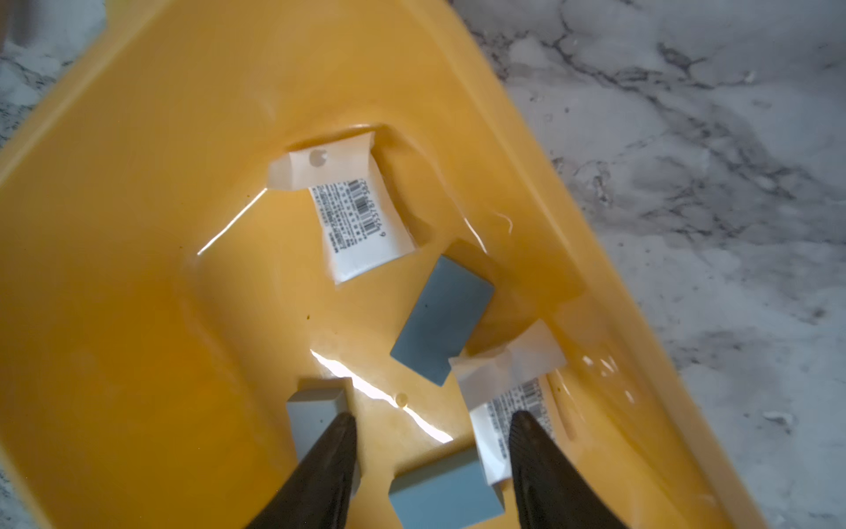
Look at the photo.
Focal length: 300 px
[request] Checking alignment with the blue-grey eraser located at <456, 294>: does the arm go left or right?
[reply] Right.
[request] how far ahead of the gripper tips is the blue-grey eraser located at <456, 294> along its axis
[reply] 36 mm.
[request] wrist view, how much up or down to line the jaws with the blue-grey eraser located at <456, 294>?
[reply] 26 mm up.
